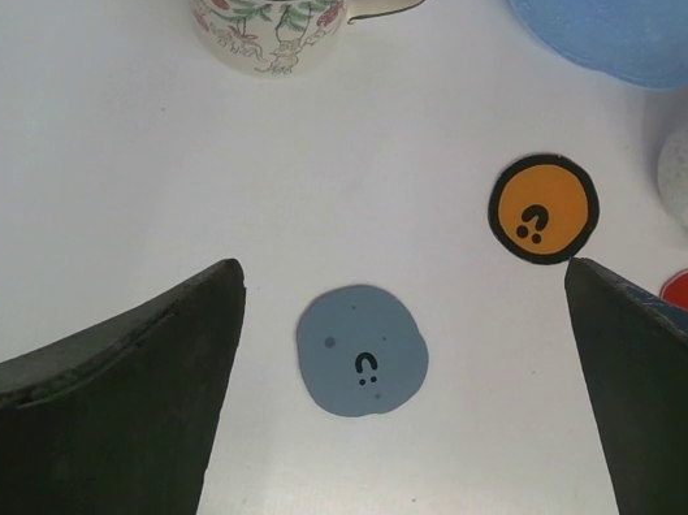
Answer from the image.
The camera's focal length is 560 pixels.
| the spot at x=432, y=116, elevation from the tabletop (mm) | 0 |
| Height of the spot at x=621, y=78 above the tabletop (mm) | 15 |
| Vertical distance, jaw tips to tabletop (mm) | 228 |
